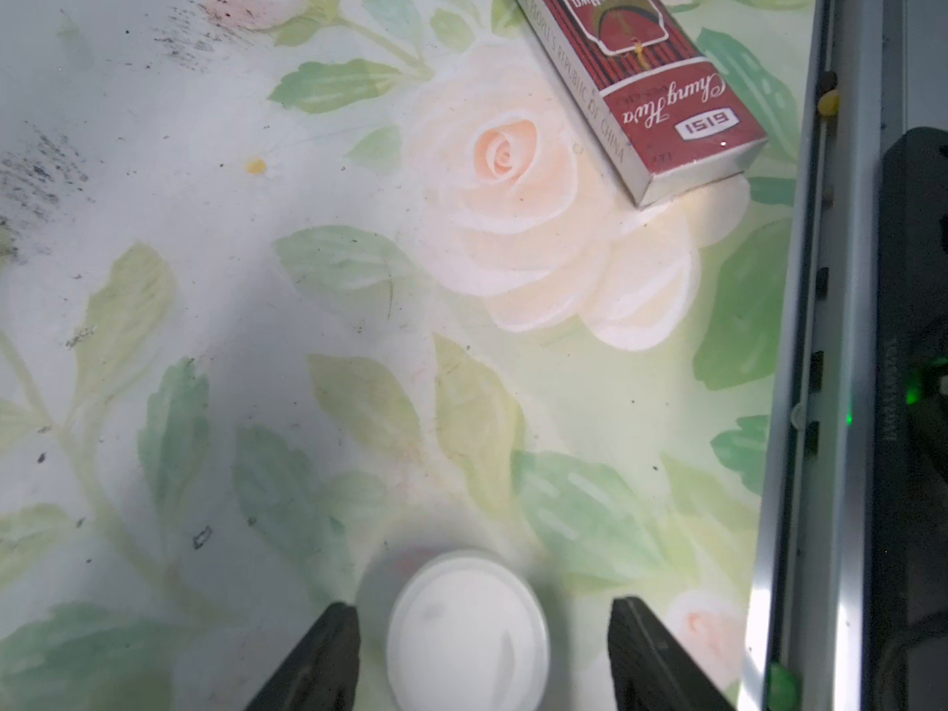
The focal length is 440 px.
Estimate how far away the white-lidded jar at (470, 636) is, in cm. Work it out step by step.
Real span ≈ 3.4 cm
Edges: (385, 636), (548, 636)
Span in pixels = 548 - 385 = 163 px
Depth = focal length · real span / span in pixels = 440 · 3.4 / 163 = 9.2 cm
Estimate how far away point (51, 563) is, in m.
0.123
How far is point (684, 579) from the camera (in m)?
0.123
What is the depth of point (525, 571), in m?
0.123
